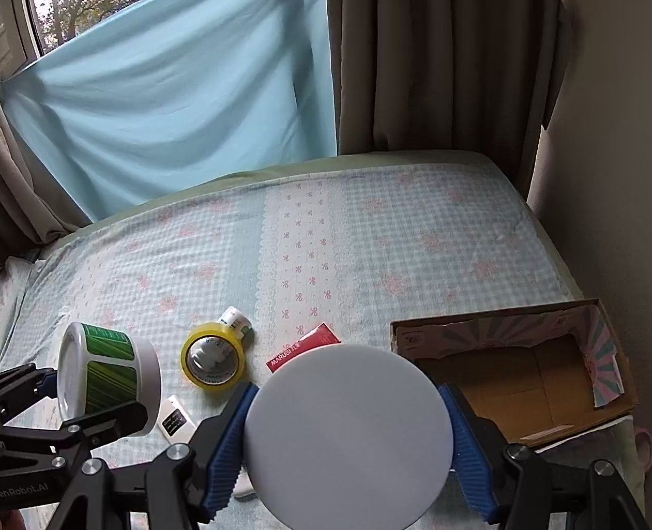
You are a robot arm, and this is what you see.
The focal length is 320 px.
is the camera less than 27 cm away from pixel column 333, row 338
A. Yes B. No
B
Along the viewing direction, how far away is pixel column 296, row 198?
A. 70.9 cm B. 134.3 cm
A
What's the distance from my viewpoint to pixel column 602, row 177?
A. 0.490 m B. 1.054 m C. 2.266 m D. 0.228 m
A
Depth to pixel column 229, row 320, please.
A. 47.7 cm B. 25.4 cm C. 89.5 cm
A
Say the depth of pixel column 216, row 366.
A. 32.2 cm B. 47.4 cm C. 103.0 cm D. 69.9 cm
B
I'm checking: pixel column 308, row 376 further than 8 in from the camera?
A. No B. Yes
A
